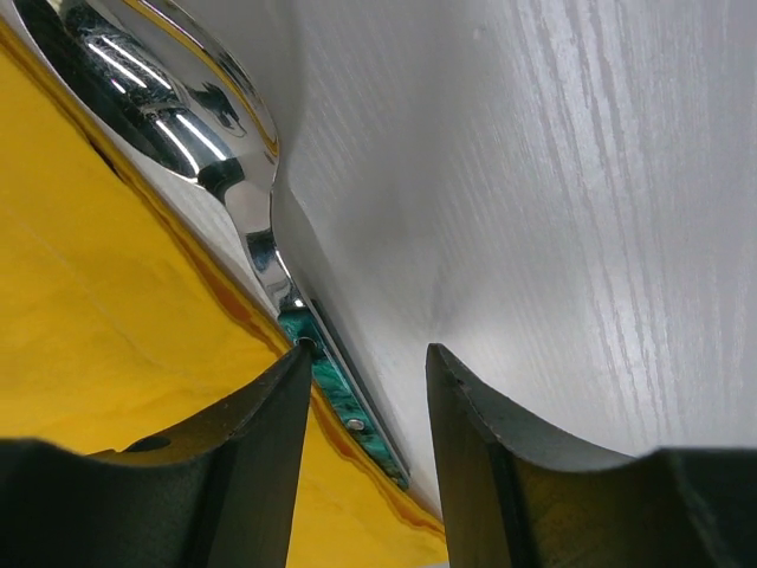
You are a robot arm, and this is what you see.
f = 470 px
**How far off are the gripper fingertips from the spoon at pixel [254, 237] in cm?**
around 5.0cm

